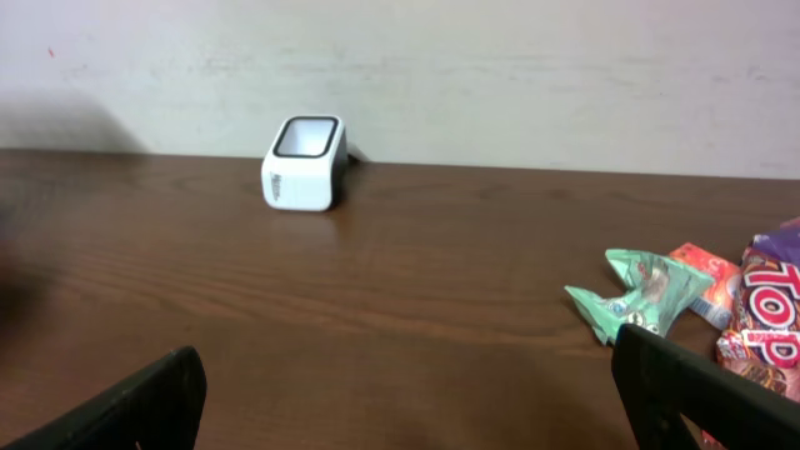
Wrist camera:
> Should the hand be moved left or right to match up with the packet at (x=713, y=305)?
right
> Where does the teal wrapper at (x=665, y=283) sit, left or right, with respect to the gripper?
right
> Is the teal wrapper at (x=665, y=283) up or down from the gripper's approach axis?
down
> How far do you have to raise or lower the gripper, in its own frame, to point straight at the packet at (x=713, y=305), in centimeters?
down: 12.0
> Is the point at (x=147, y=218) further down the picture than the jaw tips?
no
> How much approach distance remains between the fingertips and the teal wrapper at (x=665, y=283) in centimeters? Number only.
19.0
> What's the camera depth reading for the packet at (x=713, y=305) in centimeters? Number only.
31.8
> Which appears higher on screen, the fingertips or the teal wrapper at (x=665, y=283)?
the teal wrapper at (x=665, y=283)
